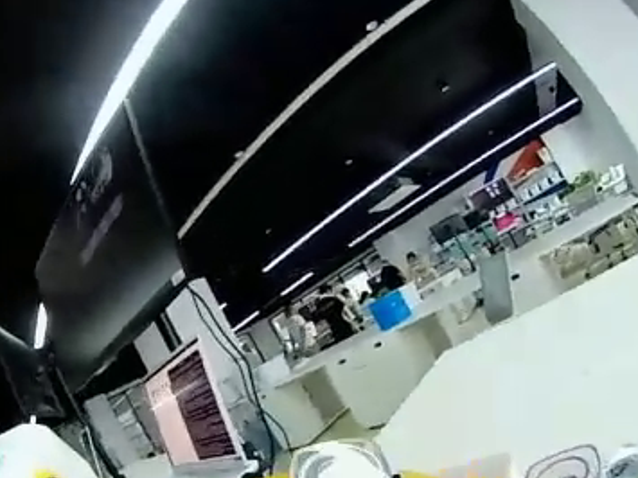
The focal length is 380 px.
1. What distance is point x=182, y=313 from the camera at?
14.6 feet
2. What distance is point x=292, y=162 from the camera at?
12.3 feet
3. What distance is point x=153, y=407 from the camera at?
2.4 feet
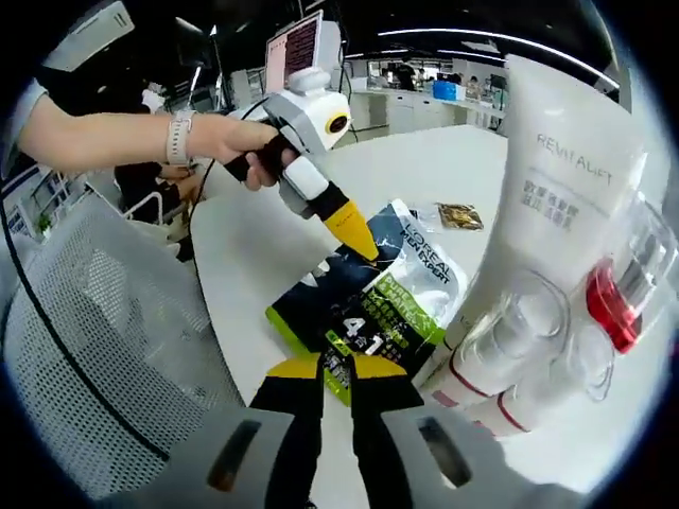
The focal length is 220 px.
4. What distance is point x=379, y=322 from the camera at?
0.5 feet
5. What distance is point x=505, y=253 from the camera at?
0.2 feet
6. What distance is point x=382, y=133 from the camera at?
9.8 feet
